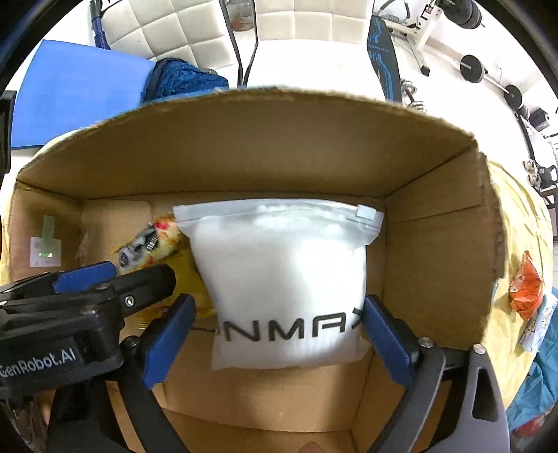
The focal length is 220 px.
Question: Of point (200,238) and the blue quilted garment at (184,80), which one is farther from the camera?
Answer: the blue quilted garment at (184,80)

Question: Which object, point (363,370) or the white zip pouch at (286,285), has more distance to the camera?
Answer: point (363,370)

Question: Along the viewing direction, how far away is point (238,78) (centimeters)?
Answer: 52.9 cm

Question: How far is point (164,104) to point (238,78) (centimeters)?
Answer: 64.8 cm

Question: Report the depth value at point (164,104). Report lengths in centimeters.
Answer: 6.0 cm

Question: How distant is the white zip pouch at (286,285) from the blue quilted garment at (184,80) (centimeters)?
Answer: 65.3 cm

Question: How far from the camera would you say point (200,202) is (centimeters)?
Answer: 16.2 cm

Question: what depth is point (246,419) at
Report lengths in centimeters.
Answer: 15.4 cm

